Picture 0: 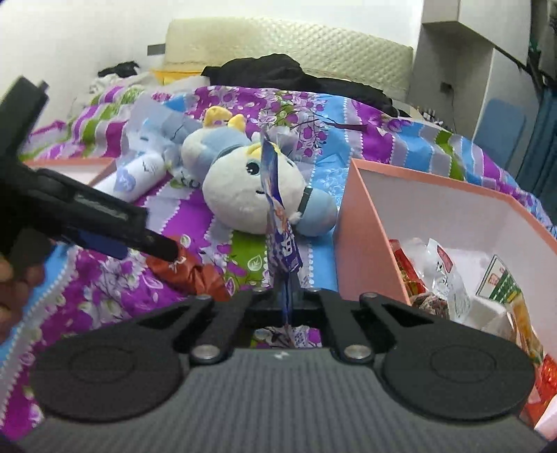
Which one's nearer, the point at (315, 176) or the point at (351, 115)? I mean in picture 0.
the point at (315, 176)
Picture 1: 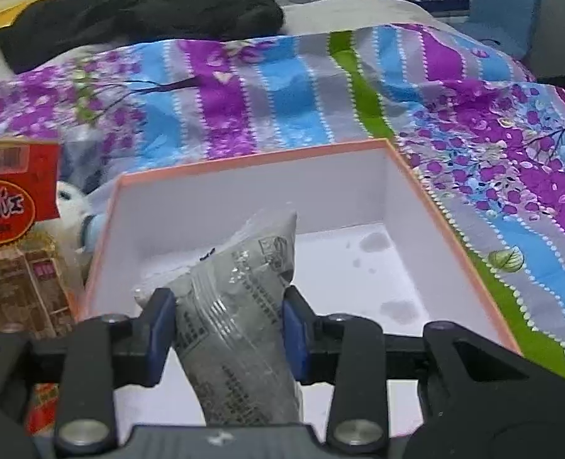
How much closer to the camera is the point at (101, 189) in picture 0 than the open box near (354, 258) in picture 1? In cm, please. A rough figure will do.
23cm
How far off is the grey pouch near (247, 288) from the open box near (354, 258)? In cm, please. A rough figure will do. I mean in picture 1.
41cm
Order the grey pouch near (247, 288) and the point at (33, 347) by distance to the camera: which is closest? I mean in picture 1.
the point at (33, 347)
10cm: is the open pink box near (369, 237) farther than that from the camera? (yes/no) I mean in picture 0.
yes
